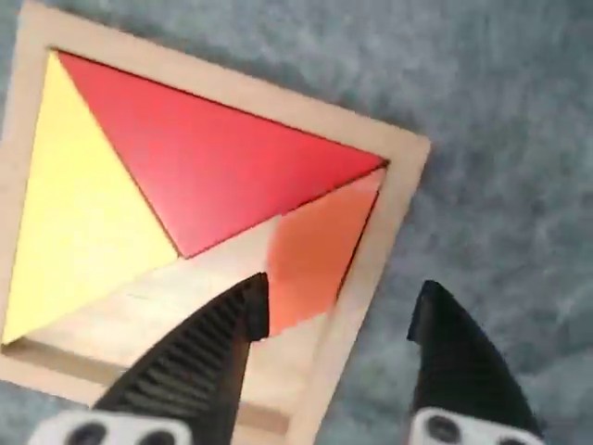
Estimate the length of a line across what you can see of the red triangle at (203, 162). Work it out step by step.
Physical span ≈ 4.5 cm
Opposite edges: (176, 246), (222, 105)
Span in pixels = √((222 - 176)² + (246 - 105)²) = 148 px
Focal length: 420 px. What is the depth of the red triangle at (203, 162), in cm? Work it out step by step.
Distance = focal length × physical span / span in pixels = 420 × 4.5 / 148 = 12.8 cm
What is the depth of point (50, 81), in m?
0.12
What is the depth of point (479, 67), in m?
0.13
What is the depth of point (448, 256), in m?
0.14
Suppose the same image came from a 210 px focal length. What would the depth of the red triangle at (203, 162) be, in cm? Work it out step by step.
Distance = focal length × physical span / span in pixels = 210 × 4.5 / 148 = 6.4 cm
